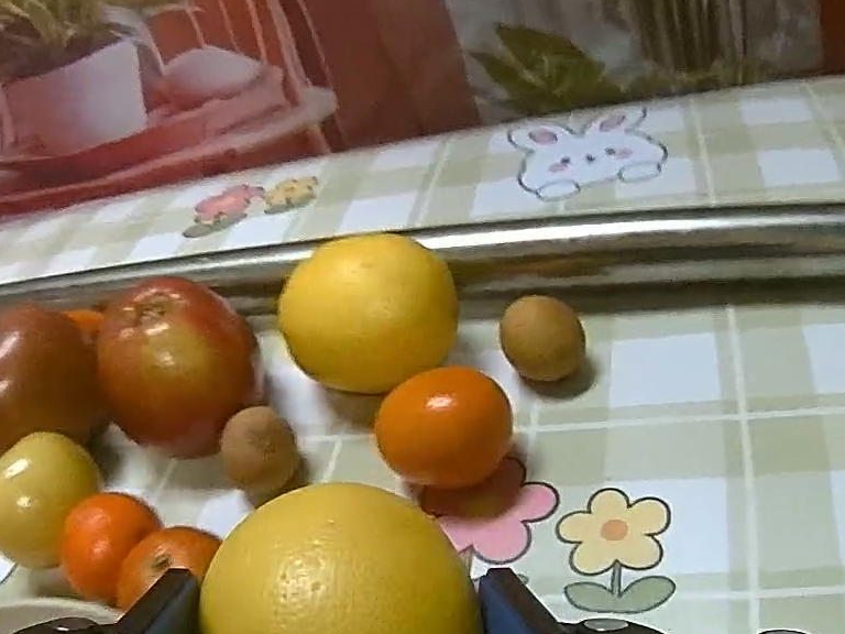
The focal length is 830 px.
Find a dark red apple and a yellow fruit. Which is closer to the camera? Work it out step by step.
Dark red apple: pixel (178, 362), depth ≈ 26.3 cm
Yellow fruit: pixel (337, 605), depth ≈ 11.5 cm
Comparison: 11.5 < 26.3
Closer to the camera: yellow fruit
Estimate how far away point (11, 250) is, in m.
0.520
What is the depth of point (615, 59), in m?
0.561
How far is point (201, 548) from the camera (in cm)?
22.3
